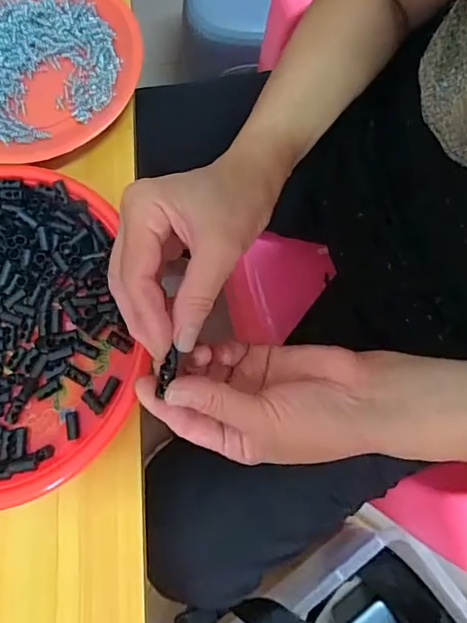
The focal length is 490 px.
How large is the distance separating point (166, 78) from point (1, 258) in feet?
2.30

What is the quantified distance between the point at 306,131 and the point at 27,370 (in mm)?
260

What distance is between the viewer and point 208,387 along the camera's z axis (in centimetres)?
28.3

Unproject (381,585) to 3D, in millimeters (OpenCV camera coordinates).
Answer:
(140, 267, 585)

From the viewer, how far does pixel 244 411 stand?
28.4 centimetres

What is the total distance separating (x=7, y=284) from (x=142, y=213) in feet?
0.55

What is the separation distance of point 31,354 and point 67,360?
27 mm

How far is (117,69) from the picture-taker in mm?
390

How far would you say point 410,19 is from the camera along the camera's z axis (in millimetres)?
361

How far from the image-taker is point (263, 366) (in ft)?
1.08

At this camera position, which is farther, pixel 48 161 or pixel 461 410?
pixel 48 161

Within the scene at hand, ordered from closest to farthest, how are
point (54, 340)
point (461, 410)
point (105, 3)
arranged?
point (461, 410), point (54, 340), point (105, 3)

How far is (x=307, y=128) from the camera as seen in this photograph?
314 mm

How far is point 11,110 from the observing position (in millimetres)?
386

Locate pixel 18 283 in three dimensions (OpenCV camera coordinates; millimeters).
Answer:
(-168, -23, 359)

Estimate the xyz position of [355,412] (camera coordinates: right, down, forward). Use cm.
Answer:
(6.1, 5.0, 28.9)

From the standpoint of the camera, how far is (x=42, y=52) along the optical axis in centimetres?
39.6

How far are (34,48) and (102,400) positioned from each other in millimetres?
316

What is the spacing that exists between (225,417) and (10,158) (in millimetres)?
264

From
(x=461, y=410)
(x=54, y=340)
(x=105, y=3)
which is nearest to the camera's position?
(x=461, y=410)

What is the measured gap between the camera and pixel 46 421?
35.9 centimetres

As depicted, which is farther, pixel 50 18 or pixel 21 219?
pixel 50 18
